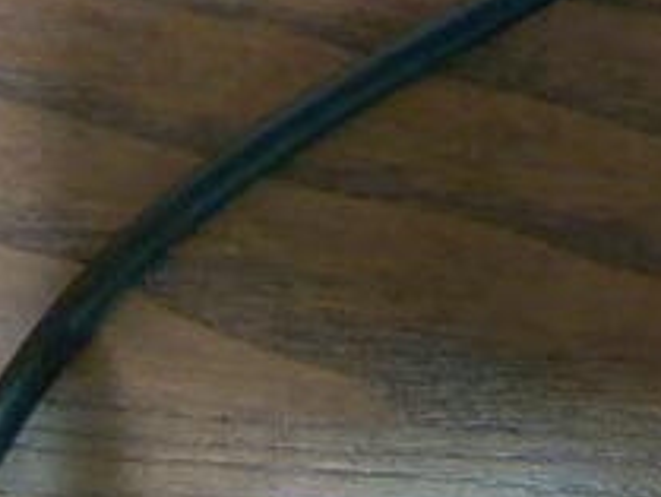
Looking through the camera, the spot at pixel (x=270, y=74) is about 11.2 cm away.
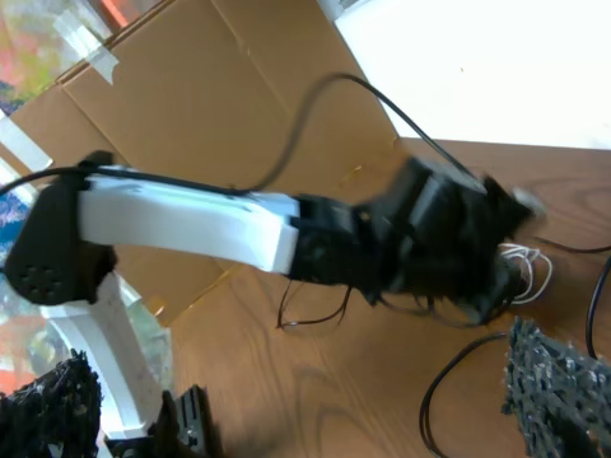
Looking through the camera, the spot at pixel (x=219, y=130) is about 98.1 cm away.
